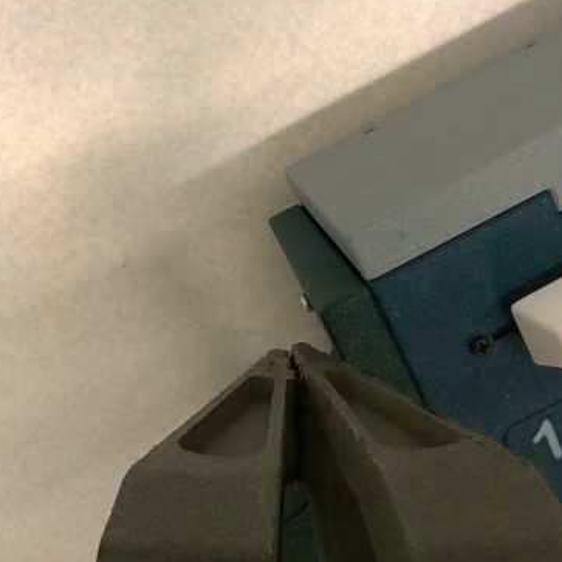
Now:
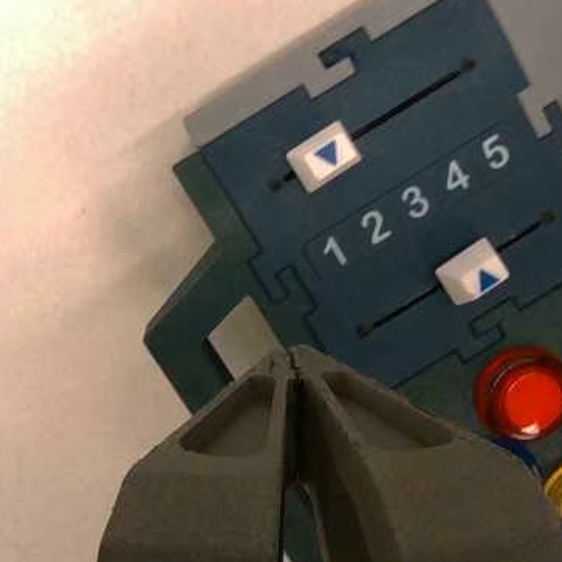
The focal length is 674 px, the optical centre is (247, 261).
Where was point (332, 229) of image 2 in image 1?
[550, 409]
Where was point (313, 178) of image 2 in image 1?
[561, 358]
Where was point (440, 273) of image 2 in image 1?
out of view
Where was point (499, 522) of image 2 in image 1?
on the gripper
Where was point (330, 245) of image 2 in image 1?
[544, 431]
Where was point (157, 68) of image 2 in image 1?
[246, 72]
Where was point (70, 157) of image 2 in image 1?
[111, 190]
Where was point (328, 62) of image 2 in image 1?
out of view
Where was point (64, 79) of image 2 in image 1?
[109, 78]
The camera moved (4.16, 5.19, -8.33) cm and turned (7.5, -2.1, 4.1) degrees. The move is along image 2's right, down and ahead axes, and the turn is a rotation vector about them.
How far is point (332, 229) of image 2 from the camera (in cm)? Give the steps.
In image 1: (550, 409)
Lens distortion: small
With the camera's turn undone = (550, 409) rotated by (-7.5, 2.1, -4.1) degrees = (606, 484)
Disparity in x = 606 - 332 = 274 px
Pixels from centre = 606 - 247 = 359 px
Depth = (focal length * move right - pixels from centre * move ahead) / disparity = (674 * 4.16 - 359 * (-8.33)) / 274 = (2803.84 - (-2990.47)) / 274 = 5794.31 / 274 = 21.1 cm
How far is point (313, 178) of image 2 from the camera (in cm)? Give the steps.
In image 1: (561, 358)
Lens distortion: small
With the camera's turn undone = (561, 358) rotated by (-7.5, 2.1, -4.1) degrees = (610, 428)
Disparity in x = 610 - 313 = 297 px
Pixels from centre = 610 - 247 = 363 px
Depth = (focal length * move right - pixels from centre * move ahead) / disparity = (674 * 4.16 - 363 * (-8.33)) / 297 = (2803.84 - (-3023.79)) / 297 = 5827.63 / 297 = 19.6 cm
